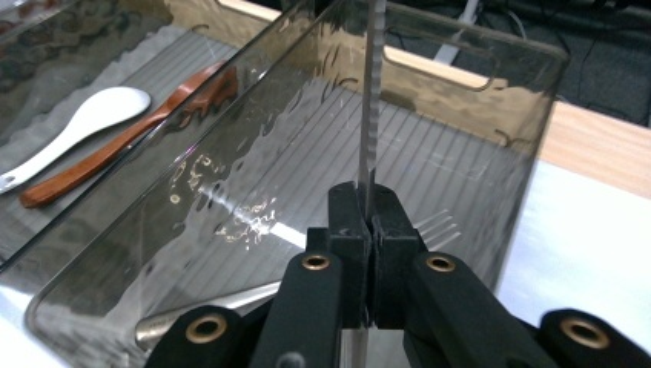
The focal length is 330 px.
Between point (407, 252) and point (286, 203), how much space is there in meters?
0.17

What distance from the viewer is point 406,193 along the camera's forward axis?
23.4 centimetres

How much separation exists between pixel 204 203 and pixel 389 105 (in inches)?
6.68

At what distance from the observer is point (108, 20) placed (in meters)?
0.30

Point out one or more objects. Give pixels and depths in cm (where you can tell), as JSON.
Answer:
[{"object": "serrated steel knife", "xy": [372, 108]}, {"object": "smoky plastic fork bin", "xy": [475, 69], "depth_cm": 23.5}]

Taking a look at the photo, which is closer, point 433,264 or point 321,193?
point 433,264

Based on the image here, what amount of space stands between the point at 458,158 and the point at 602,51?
1.58 meters

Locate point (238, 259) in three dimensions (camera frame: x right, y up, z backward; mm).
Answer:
(-55, -49, -213)

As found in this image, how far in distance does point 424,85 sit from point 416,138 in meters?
0.04

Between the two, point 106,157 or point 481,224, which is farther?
point 106,157

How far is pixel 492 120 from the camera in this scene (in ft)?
0.82

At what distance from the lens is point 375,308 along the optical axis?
80 millimetres

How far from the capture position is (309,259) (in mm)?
70

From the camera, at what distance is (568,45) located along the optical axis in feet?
4.48

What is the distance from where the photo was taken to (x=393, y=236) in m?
0.07

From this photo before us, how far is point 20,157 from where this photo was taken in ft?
0.86

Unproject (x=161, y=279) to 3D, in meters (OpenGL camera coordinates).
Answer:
(-0.096, -0.056, -0.195)
